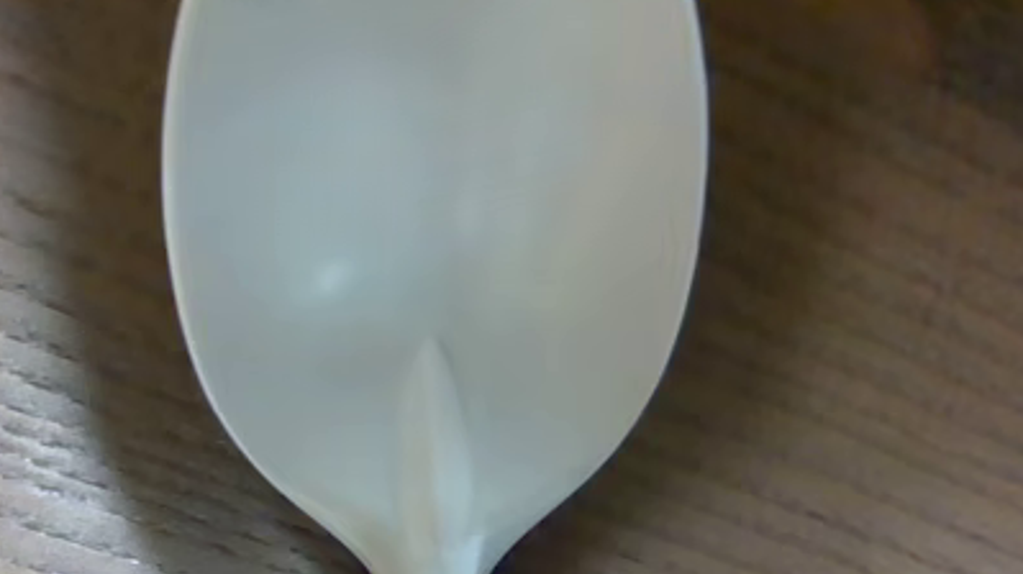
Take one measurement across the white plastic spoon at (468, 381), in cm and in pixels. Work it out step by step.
Real size ≈ 4.0 cm
Edge pixels: (201, 381), (657, 381)
Apparent size = 657 - 201 = 456 px
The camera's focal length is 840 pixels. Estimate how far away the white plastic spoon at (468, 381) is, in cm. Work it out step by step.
Distance = focal length * real size / apparent size = 840 * 4.0 / 456 = 7.4 cm
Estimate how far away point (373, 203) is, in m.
0.066
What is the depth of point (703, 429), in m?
0.081
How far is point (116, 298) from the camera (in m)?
0.073
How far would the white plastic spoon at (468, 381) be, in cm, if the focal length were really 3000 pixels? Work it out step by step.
Distance = focal length * real size / apparent size = 3000 * 4.0 / 456 = 26.3 cm
